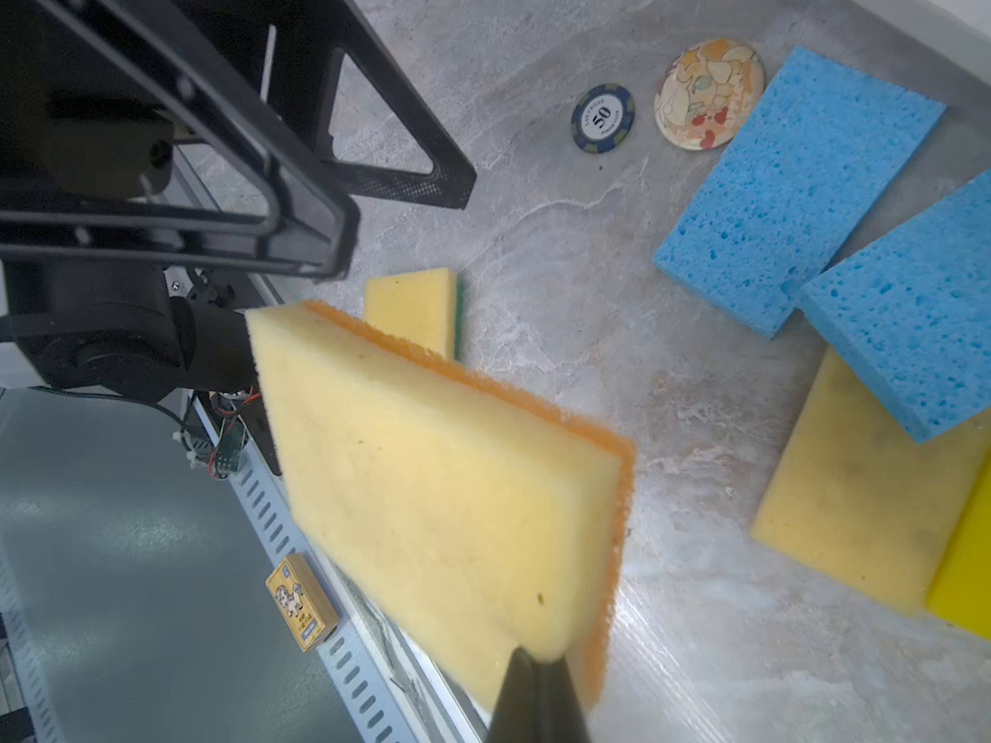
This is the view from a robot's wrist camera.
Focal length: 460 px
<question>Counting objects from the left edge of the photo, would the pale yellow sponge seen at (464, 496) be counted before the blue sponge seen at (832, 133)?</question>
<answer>Yes.</answer>
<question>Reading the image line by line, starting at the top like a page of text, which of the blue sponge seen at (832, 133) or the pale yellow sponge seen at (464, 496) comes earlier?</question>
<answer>The blue sponge.</answer>
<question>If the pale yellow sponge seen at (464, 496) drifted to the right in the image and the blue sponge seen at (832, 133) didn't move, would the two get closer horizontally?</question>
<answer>Yes.</answer>
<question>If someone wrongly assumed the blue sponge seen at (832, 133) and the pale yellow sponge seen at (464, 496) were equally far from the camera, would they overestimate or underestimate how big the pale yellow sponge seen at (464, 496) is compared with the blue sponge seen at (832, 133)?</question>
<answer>Overestimate.</answer>
